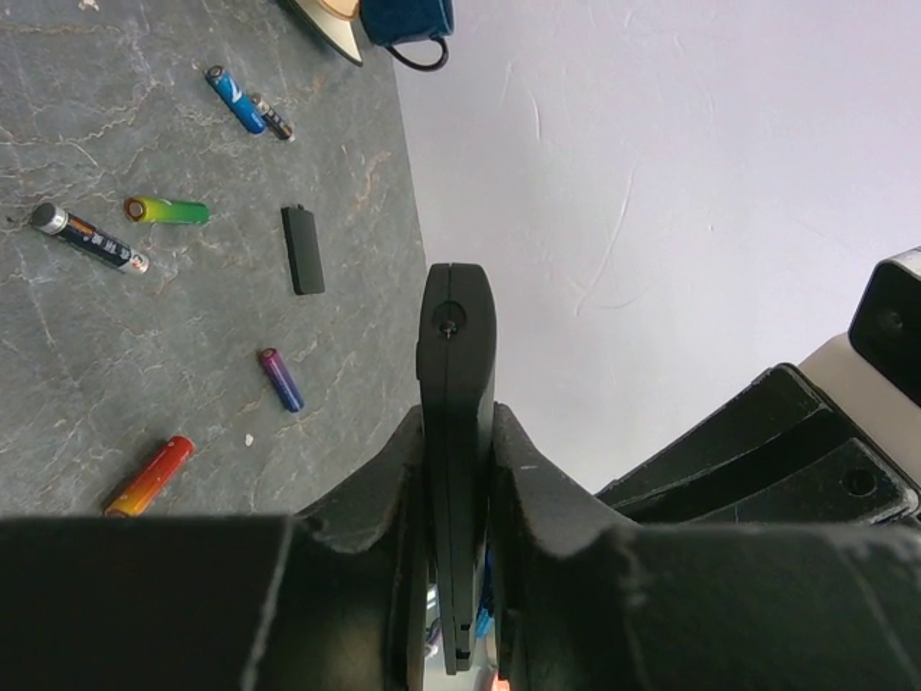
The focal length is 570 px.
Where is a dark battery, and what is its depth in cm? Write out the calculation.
Pixel: (277, 123)
Opposite edges: (249, 95), (292, 140)
Apparent size = √((292 − 249)² + (140 − 95)²) = 62 px
Physical size ≈ 4.0 cm
Depth = focal length × physical size ÷ apparent size = 570 × 4.0 ÷ 62 = 36.8 cm
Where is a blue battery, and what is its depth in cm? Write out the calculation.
Pixel: (219, 78)
Opposite edges: (211, 67), (262, 131)
Apparent size = √((262 − 211)² + (131 − 67)²) = 82 px
Physical size ≈ 4.2 cm
Depth = focal length × physical size ÷ apparent size = 570 × 4.2 ÷ 82 = 29.2 cm
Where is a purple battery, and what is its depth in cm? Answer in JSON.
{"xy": [269, 359], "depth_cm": 31.2}
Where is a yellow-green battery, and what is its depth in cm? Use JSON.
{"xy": [146, 209], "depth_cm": 22.6}
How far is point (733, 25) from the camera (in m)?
0.665
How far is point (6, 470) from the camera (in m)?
0.169
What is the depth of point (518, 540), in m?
0.070
